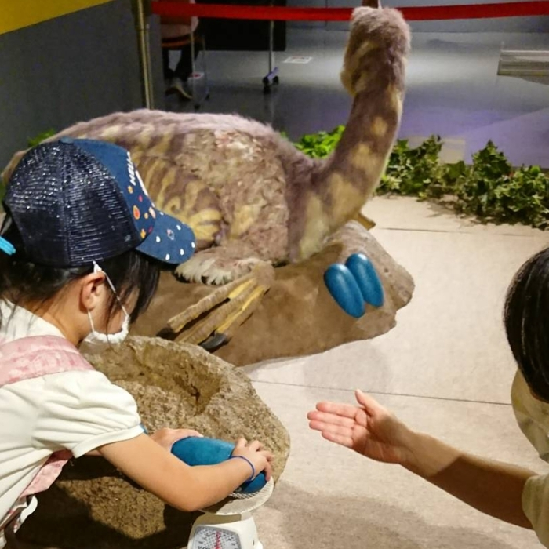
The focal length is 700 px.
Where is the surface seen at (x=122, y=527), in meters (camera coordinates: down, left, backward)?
(0.54, 0.32, -1.49)

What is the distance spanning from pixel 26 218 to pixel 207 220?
138 cm

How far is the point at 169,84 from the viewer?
202 inches

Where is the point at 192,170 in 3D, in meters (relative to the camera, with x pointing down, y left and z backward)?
(-0.36, 0.28, -2.40)

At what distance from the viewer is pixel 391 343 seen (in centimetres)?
237

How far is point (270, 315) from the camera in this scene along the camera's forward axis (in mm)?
2295

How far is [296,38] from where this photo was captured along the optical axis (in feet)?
19.9

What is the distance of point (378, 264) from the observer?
261 centimetres

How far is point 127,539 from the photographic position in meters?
1.49

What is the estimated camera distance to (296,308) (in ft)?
7.59

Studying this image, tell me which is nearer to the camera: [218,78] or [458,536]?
[458,536]

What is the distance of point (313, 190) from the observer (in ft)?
8.02

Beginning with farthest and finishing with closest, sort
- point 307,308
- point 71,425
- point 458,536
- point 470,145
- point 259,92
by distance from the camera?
point 259,92 > point 470,145 > point 307,308 > point 458,536 > point 71,425

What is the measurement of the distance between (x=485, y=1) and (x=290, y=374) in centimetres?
375

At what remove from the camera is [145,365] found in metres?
1.83

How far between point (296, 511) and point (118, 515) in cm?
43

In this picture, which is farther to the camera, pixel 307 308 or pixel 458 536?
pixel 307 308

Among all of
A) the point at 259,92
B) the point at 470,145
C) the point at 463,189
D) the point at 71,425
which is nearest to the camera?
the point at 71,425

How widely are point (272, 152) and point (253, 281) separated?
0.51 m

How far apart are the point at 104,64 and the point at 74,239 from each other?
3.32m

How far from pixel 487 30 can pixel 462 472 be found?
584 centimetres

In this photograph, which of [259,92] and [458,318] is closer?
[458,318]

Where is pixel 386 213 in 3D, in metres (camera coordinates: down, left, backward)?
(-0.30, -0.55, -3.47)
